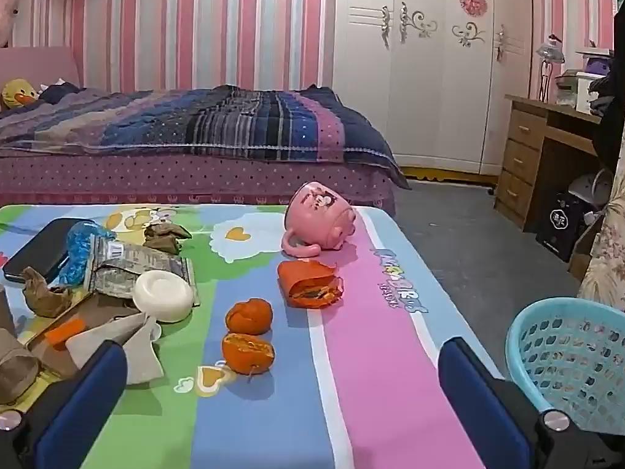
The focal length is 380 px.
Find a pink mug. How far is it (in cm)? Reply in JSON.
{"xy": [318, 216], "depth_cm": 47.0}
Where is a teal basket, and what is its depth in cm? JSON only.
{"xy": [581, 357], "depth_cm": 35.3}
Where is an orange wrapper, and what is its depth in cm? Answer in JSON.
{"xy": [311, 285], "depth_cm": 38.5}
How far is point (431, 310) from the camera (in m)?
0.378
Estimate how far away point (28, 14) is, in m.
2.117
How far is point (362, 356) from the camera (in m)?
0.315
